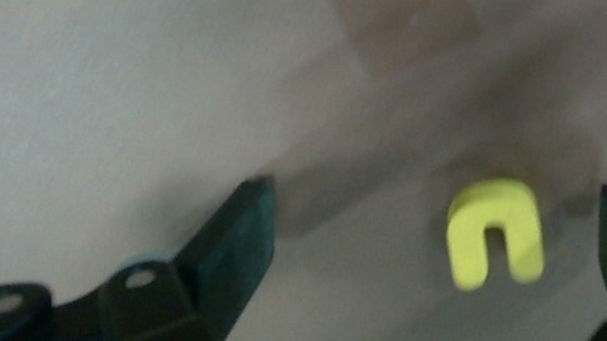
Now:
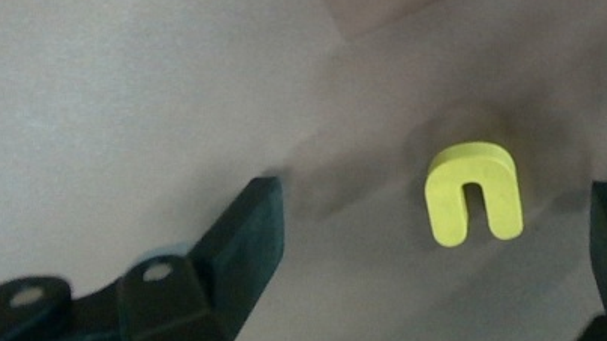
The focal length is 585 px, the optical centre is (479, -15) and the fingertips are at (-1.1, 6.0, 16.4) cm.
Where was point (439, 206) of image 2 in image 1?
[460, 249]
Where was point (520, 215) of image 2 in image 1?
[541, 256]
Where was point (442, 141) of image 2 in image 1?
[463, 176]
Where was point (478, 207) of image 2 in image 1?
[498, 249]
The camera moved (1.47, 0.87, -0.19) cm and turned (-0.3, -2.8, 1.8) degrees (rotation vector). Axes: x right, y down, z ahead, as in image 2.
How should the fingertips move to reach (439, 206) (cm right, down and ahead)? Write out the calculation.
In image 1: (460, 249)
Lens distortion: small
Without the rotation = (460, 249) rotated by (0.3, 2.8, -1.8) degrees = (497, 245)
Shift in x = 497 - 439 = 58 px
Pixels from centre = 497 - 479 = 18 px
Depth = (focal length · move right - pixels from centre · move ahead) / shift = (585 · 1.47 - 18 · (-0.19)) / 58 = (859.95 - (-3.42)) / 58 = 863.37 / 58 = 14.9 cm
Right of the camera = (x - centre x) · depth / focal length = (439 - 479) · 14.9 / 585 = -1.0 cm
Down from the camera = (y - centre y) · depth / focal length = (206 - (-15)) · 14.9 / 585 = 5.6 cm
From the fingertips = (right, down, depth) - fingertips = (-1.0, 5.6, 14.9) - (-1.1, 6.0, 16.4) = (0.1, -0.4, -1.5) cm
If I closed now, would that point be between the fingertips? yes
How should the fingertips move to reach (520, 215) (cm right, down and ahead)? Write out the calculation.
In image 1: (541, 256)
Lens distortion: small
Without the rotation = (541, 256) rotated by (0.3, 2.8, -1.8) degrees = (578, 252)
Shift in x = 578 - 520 = 58 px
Pixels from centre = 578 - 479 = 99 px
Depth = (focal length · move right - pixels from centre · move ahead) / shift = (585 · 1.47 - 99 · (-0.19)) / 58 = (859.95 - (-18.81)) / 58 = 878.76 / 58 = 15.2 cm
Right of the camera = (x - centre x) · depth / focal length = (520 - 479) · 15.2 / 585 = 1.1 cm
Down from the camera = (y - centre y) · depth / focal length = (215 - (-15)) · 15.2 / 585 = 6.0 cm
From the fingertips = (right, down, depth) - fingertips = (1.1, 6.0, 15.2) - (-1.1, 6.0, 16.4) = (2.2, 0.0, -1.2) cm
If I closed now, would that point be between the fingertips? maybe
